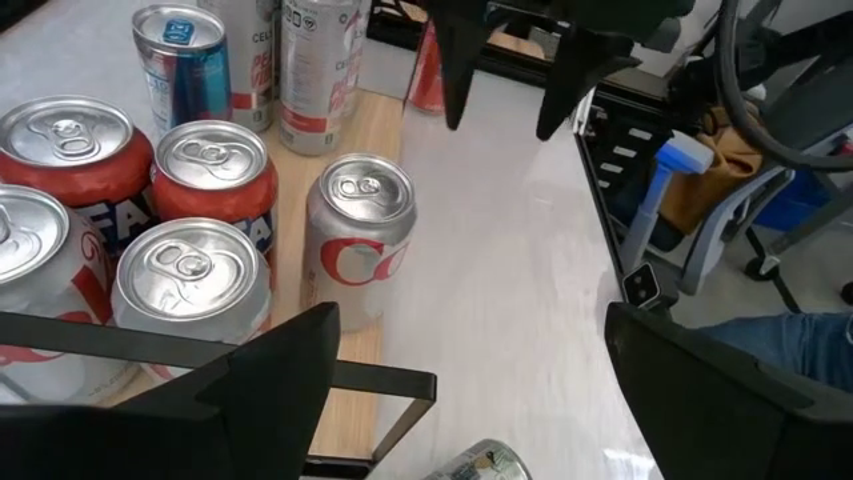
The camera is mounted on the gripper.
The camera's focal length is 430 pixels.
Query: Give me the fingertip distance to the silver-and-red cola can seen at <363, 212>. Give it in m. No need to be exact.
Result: Roughly 0.13 metres.
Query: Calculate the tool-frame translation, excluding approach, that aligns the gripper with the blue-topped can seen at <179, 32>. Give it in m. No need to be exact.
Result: 0.17 metres left; 0.09 metres up.
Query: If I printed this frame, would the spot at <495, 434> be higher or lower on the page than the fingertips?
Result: Lower.
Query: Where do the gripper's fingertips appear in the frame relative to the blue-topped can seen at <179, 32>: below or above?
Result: Below.
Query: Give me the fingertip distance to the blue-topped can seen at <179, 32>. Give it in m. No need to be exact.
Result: Roughly 0.27 metres.
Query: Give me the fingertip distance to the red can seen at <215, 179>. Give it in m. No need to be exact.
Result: Roughly 0.17 metres.
